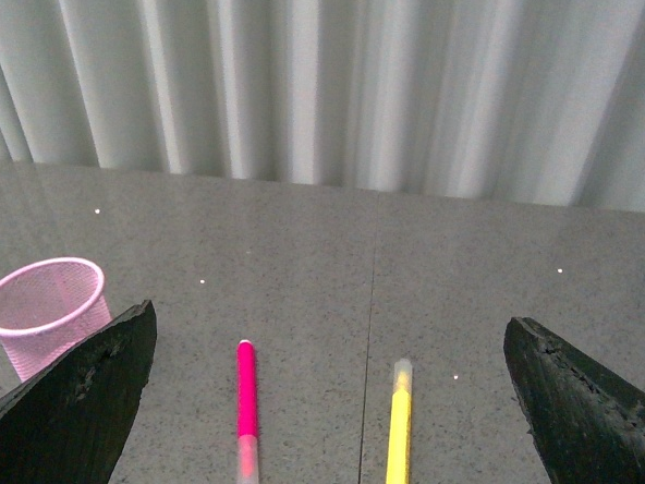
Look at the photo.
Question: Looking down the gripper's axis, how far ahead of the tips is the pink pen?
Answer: 201 mm

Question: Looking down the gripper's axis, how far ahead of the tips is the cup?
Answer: 201 mm

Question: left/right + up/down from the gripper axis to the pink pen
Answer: 52 mm left, 218 mm down

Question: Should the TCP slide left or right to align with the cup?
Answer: left

